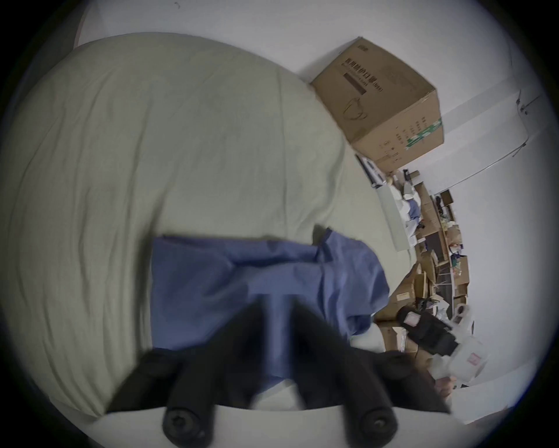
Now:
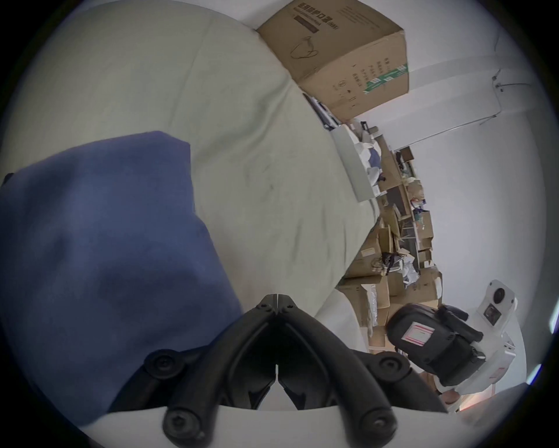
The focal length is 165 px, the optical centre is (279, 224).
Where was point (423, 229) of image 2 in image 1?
[459, 275]
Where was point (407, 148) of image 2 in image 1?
[447, 191]
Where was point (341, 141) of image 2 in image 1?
[385, 199]
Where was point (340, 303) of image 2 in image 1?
[371, 329]
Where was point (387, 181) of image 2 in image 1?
[426, 228]
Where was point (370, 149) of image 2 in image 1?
[410, 200]
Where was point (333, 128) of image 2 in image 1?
[379, 186]
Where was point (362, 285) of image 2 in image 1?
[394, 328]
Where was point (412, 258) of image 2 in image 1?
[447, 305]
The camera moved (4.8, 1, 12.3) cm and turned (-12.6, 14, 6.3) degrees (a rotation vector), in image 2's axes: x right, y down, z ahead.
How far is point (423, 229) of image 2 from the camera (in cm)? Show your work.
Match in image 1: (459, 275)
Lens distortion: too large to triangulate
Depth by eye ≈ 186.6 cm
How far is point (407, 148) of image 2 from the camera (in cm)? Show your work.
Match in image 1: (447, 191)
Lens distortion: too large to triangulate
Depth by eye ≈ 193.6 cm
